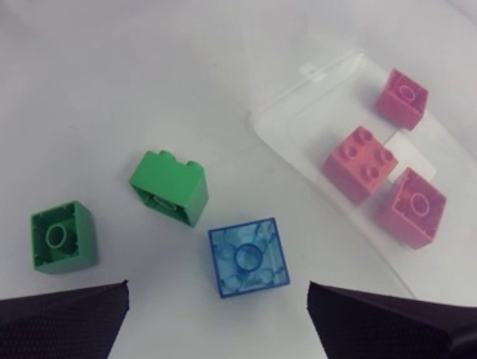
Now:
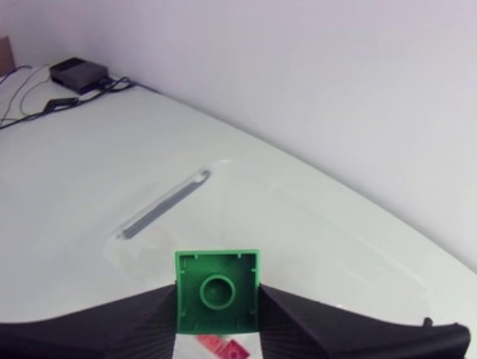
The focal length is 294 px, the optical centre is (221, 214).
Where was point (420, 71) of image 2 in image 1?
out of view
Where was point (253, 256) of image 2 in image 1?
moved
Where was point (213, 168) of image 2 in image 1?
out of view
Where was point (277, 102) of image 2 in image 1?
out of view
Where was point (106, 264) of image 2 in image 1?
[155, 40]
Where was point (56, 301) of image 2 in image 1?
[51, 104]
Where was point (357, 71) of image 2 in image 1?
out of view
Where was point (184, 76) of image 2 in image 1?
out of view
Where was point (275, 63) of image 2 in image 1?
out of view
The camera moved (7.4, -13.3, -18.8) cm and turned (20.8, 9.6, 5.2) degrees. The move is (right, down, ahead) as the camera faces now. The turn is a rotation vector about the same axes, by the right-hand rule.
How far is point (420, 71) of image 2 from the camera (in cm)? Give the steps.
In image 1: out of view, so can't triangulate
Depth by eye ≈ 35.1 cm
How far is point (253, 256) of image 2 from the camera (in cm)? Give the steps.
In image 1: it moved, so can't triangulate
Depth by eye ≈ 10.4 cm
